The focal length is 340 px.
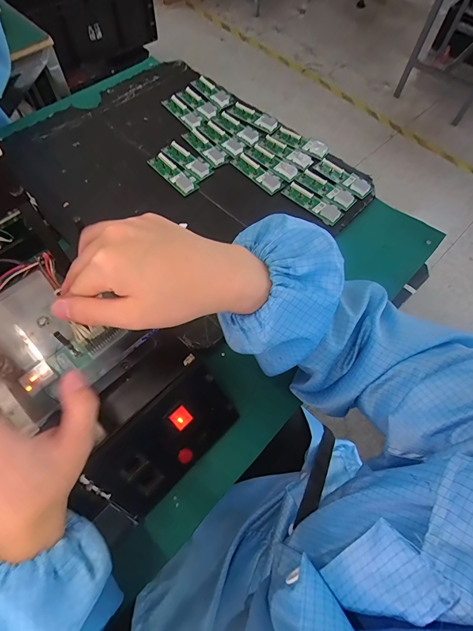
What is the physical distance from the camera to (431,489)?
0.690ft

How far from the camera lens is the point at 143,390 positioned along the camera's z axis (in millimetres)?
325

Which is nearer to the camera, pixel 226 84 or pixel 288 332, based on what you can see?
pixel 288 332

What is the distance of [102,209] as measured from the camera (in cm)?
52.4

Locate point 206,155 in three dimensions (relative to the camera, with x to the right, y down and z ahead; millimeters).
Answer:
(-52, -272, 569)

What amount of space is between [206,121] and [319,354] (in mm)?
517

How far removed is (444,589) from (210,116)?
2.264 feet

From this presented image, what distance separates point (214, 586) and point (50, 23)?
1874 millimetres

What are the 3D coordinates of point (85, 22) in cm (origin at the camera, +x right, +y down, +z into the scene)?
(-60.5, -117.5, 134.3)

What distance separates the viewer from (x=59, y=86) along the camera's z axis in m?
1.07

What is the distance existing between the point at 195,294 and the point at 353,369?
17.8cm

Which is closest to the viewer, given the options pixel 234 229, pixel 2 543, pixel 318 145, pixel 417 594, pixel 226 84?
pixel 417 594

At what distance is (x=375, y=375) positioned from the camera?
0.30 meters

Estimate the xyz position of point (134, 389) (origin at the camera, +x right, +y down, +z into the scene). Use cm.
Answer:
(-9.9, 7.1, 32.3)

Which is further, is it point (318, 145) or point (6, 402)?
point (318, 145)

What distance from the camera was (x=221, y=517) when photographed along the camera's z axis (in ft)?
1.72

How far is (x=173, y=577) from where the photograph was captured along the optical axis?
0.47m

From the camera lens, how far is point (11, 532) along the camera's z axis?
22.0cm

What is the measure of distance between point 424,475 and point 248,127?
0.60 metres

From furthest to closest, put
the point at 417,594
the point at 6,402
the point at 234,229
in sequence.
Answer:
the point at 234,229, the point at 6,402, the point at 417,594

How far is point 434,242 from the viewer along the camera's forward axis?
0.50 m

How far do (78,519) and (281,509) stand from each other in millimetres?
335

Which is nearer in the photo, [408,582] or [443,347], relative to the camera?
[408,582]
